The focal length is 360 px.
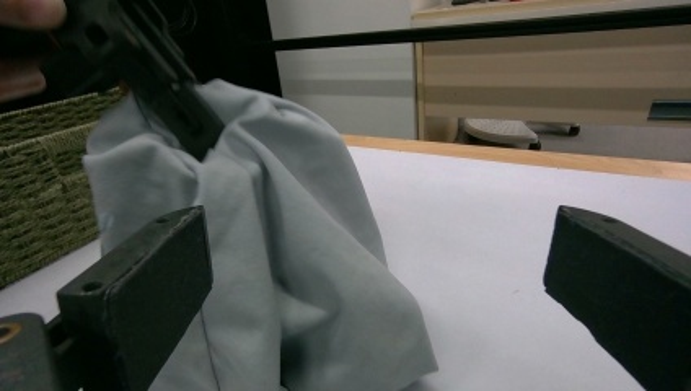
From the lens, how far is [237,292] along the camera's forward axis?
0.540ft

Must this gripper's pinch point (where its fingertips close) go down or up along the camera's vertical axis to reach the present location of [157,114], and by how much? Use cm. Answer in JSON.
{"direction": "up", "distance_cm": 4.6}

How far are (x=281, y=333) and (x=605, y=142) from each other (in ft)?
6.782

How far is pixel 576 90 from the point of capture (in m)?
1.245

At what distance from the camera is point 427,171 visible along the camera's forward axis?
43.8cm

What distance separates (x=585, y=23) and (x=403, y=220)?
0.900 metres

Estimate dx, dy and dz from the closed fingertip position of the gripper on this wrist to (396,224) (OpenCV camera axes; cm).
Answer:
(4.2, 2.2, 23.6)

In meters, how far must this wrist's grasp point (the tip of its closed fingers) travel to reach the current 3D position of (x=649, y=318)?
0.069

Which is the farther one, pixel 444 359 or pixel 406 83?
pixel 406 83

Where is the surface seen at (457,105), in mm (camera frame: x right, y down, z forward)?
(470, -378, 1482)

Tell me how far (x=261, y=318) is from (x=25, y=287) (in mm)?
310

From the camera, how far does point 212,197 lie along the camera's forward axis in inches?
6.46

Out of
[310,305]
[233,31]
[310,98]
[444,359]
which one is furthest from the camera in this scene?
[310,98]

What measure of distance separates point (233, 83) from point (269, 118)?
151.0cm

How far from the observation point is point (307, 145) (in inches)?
7.83

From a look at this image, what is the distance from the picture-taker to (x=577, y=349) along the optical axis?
20.9cm

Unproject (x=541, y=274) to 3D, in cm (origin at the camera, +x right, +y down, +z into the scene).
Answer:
(14.8, 6.0, 26.5)

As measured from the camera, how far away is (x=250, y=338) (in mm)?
166

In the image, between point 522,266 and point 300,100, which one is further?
point 300,100

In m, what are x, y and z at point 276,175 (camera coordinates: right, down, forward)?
(-0.034, -0.010, 0.178)

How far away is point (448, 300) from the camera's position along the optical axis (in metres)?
0.254

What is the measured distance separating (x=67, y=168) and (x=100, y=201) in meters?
0.266

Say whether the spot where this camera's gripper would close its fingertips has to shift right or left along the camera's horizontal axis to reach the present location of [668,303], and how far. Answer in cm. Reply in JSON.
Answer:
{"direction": "right", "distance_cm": 4.8}

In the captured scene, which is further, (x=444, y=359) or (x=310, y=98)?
(x=310, y=98)

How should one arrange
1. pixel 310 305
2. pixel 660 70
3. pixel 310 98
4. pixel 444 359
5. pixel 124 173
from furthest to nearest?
pixel 310 98 → pixel 660 70 → pixel 444 359 → pixel 310 305 → pixel 124 173

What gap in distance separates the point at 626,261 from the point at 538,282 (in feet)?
0.697

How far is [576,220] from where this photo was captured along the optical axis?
0.266 ft
